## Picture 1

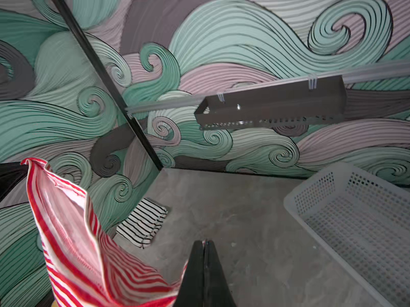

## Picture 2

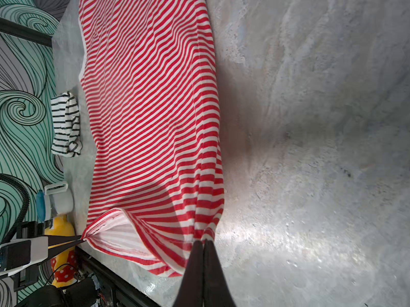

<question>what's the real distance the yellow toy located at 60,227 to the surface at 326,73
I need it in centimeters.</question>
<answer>72.6cm.</answer>
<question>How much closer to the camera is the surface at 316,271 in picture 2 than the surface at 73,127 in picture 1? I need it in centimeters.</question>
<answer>54.1cm.</answer>
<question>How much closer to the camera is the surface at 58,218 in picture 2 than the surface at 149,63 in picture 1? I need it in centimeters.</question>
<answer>14.4cm.</answer>
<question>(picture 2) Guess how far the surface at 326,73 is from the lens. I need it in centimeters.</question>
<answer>14.5cm.</answer>
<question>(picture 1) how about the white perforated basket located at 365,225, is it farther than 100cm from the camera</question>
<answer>No.</answer>
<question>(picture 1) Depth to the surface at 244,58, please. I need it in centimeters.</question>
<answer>54.7cm.</answer>
